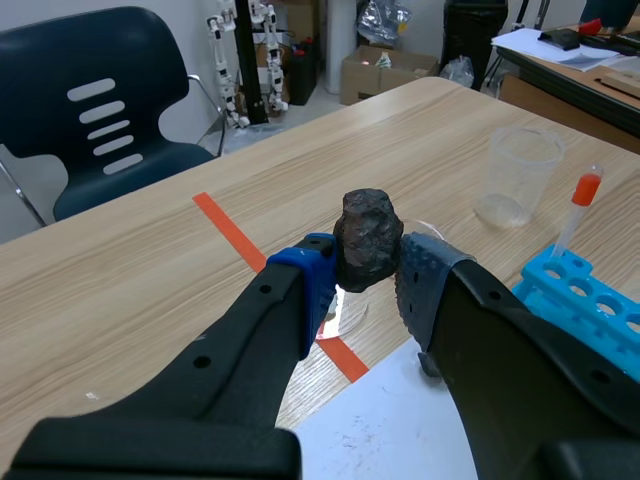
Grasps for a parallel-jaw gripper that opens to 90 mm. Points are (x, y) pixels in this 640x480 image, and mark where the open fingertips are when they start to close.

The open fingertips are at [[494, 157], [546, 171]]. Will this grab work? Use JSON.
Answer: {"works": false, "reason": "too_narrow"}

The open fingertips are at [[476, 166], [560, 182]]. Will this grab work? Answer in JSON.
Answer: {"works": true}

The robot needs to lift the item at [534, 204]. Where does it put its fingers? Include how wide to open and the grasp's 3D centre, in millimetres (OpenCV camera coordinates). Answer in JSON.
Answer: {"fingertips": [[478, 155], [562, 177]], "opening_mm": 90, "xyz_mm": [216, -90, 433]}

